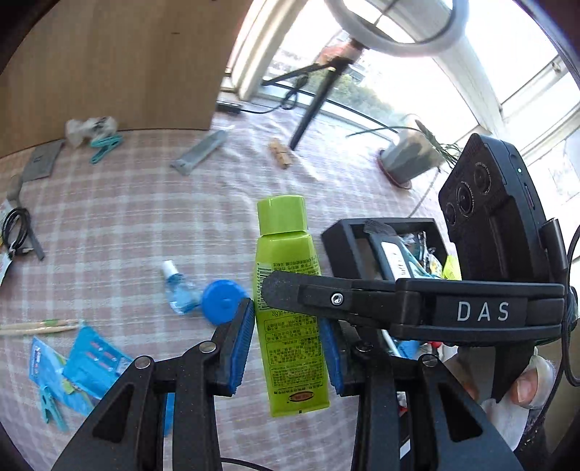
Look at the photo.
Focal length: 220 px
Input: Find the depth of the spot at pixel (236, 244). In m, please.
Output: 0.253
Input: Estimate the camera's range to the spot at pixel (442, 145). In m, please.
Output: 0.402
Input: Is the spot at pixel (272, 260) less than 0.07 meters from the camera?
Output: no
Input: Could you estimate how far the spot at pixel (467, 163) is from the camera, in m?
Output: 0.095
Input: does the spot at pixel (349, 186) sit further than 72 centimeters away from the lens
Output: no
